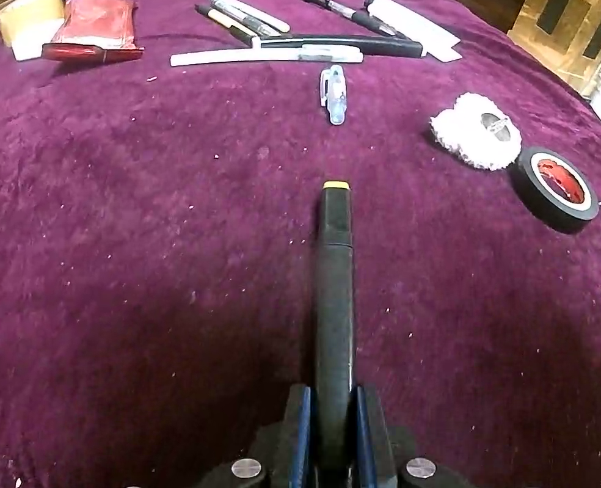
<question>From the camera's point of view, is the surface at 8,319 or the surface at 41,468 farther away?</question>
<answer>The surface at 8,319 is further.</answer>
<question>Could you estimate how far the surface at 528,454 is from the camera in metres?</question>
<answer>Maybe 0.111 m.</answer>
<question>Any idea how far the surface at 8,319 is from the surface at 102,244 in metres?</question>
<answer>Approximately 0.057 m.</answer>
<question>what depth is the surface at 102,244 at
(in metres)</question>
<answer>The camera is 0.154 m from the surface at 102,244.</answer>
